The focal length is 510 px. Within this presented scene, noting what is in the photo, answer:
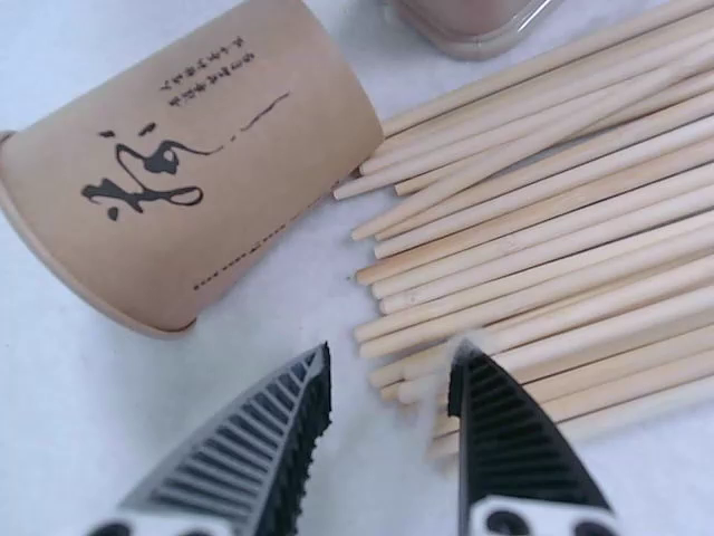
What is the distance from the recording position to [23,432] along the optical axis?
0.178 metres

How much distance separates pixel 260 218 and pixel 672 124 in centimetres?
10.2

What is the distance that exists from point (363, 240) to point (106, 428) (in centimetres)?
10.5

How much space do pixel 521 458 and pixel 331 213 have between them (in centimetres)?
8.8

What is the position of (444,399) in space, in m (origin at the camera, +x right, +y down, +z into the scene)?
(0.026, 0.036, 0.133)

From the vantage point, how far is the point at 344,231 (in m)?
0.150

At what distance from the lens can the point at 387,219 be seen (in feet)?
0.459

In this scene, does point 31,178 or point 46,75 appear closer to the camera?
point 31,178

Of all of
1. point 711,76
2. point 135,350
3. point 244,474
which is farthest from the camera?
point 135,350

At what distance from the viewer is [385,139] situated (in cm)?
14.8

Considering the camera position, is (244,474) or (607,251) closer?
(244,474)

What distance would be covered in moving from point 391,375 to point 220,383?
5.7 cm

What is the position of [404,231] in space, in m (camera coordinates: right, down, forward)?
(0.016, -0.008, 0.139)

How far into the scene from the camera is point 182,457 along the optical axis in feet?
0.305

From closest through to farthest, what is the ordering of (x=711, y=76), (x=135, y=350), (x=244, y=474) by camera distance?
(x=244, y=474), (x=711, y=76), (x=135, y=350)

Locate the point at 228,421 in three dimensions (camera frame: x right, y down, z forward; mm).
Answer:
(-24, 32, 102)

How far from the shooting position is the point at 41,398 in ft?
0.585

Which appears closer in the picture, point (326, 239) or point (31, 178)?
point (31, 178)

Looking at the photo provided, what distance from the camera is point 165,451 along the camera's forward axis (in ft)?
0.519

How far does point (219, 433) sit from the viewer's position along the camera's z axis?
3.91 inches

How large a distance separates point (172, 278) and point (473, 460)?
75 millimetres

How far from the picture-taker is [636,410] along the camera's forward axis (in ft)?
0.383

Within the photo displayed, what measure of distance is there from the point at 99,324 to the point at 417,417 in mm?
112
